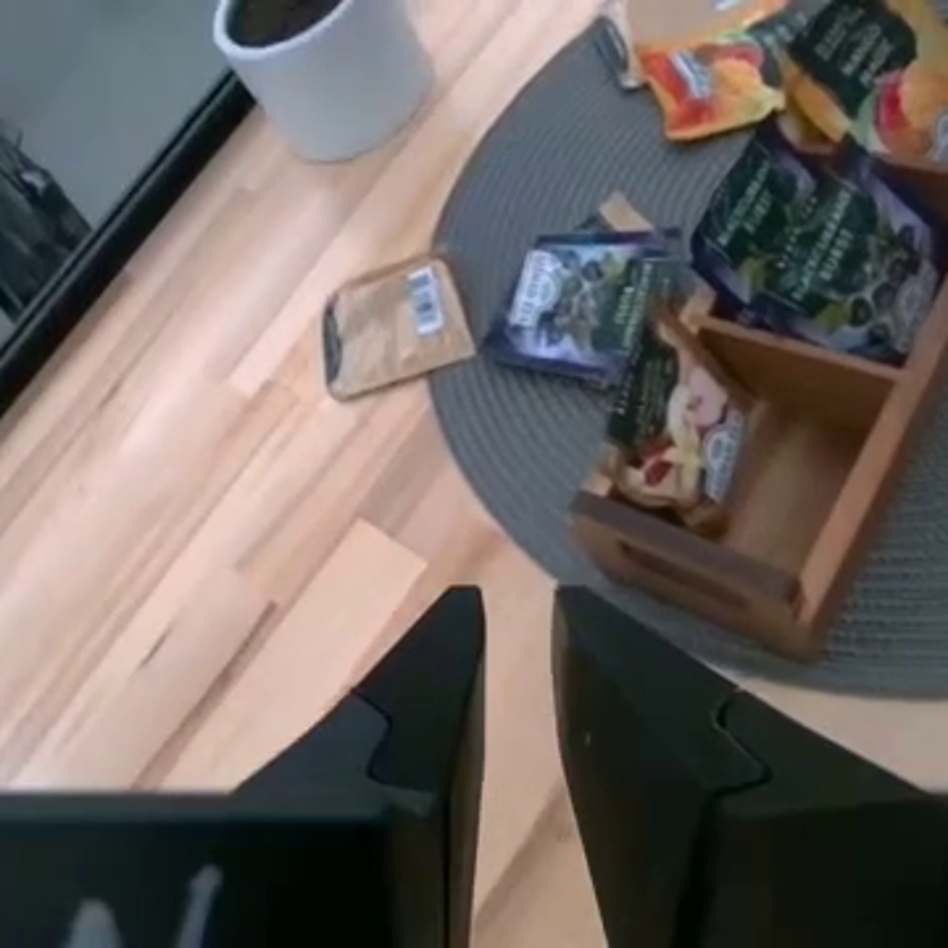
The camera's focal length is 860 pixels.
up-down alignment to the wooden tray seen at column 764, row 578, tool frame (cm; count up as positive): -4.6
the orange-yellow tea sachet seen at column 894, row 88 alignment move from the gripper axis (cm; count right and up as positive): +14.8, +8.4
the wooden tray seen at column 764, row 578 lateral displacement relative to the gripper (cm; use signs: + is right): +7.5
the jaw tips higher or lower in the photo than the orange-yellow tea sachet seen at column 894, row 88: lower
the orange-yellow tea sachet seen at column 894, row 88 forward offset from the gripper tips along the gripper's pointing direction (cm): 23.1
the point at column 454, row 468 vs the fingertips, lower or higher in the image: higher
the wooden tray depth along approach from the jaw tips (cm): 10.7
